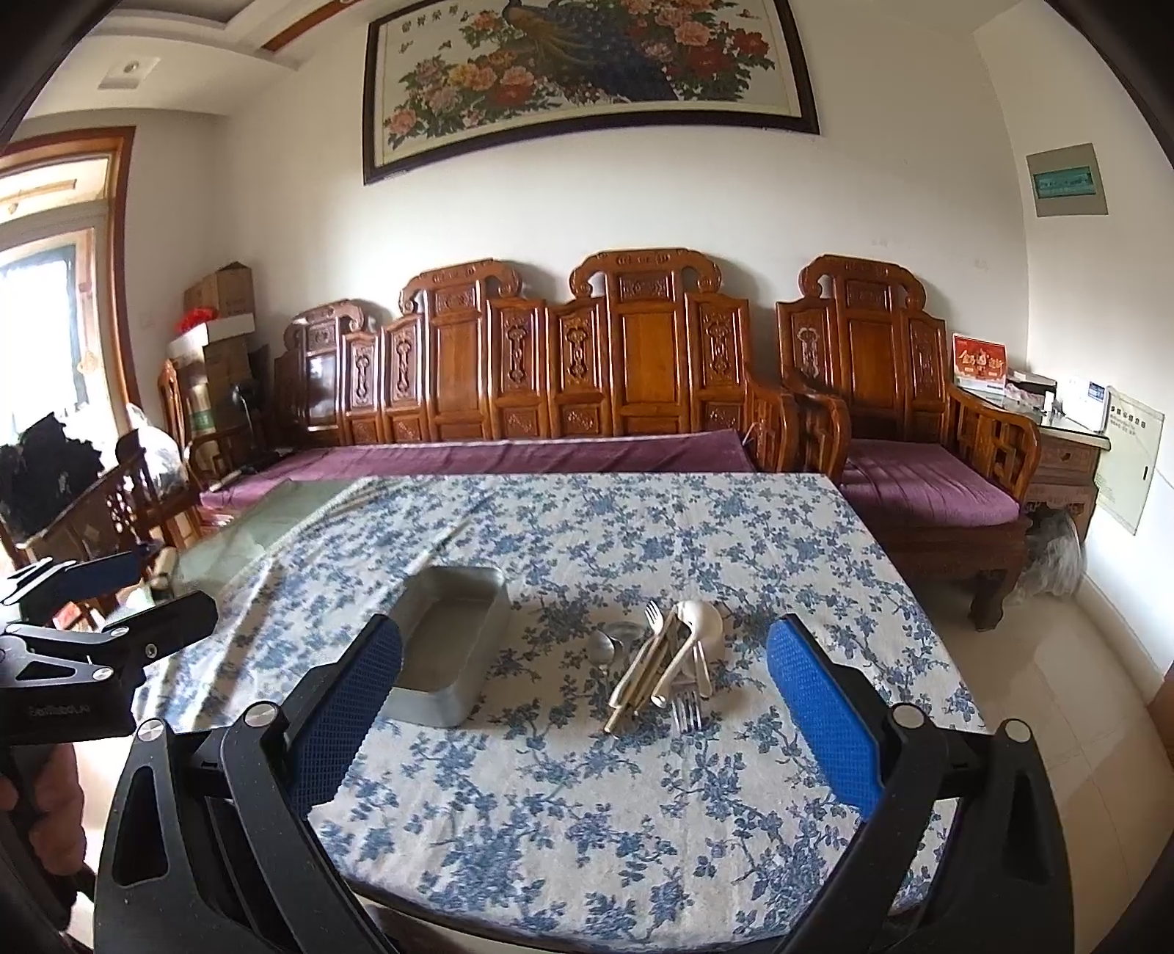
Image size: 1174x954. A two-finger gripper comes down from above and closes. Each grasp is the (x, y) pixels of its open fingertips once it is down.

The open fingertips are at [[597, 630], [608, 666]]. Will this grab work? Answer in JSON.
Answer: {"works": true}

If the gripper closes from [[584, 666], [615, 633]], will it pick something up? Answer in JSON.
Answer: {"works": true}

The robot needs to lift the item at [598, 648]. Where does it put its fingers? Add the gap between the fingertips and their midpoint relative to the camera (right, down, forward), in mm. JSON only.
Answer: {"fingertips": [[576, 651], [623, 647]], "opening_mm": 51, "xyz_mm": [17, 165, 465]}

